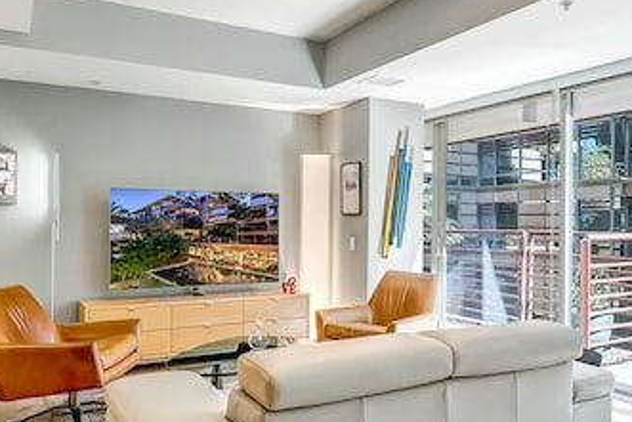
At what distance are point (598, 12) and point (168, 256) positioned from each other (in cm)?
389

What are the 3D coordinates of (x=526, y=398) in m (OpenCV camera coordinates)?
(0.87, 0.78, 2.37)

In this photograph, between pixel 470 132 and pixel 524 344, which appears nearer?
pixel 524 344

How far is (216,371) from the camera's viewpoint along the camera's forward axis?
382 cm

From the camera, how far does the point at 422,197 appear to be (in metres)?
5.58

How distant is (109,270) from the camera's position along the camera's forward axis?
5.16 meters

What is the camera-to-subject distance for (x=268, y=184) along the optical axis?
5877 mm

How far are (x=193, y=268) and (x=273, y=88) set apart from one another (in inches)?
69.8

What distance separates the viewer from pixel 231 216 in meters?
5.58

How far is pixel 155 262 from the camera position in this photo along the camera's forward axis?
5.29 m

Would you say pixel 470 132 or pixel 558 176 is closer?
pixel 558 176

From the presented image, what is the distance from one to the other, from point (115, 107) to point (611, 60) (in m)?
4.02

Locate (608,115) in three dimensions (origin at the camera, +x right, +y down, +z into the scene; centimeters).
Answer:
(220, -72, 432)

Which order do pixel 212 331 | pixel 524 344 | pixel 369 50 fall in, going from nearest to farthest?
pixel 524 344
pixel 369 50
pixel 212 331

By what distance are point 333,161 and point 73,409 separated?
10.8ft

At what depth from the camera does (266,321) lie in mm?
5324

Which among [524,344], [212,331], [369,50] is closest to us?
[524,344]

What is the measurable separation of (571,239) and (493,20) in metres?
2.08

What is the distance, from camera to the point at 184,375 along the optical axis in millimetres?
2729

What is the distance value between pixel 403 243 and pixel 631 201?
78.5 inches

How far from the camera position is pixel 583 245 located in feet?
14.6

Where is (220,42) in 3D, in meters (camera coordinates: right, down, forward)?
(-0.70, -1.26, 4.52)

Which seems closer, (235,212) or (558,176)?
(558,176)
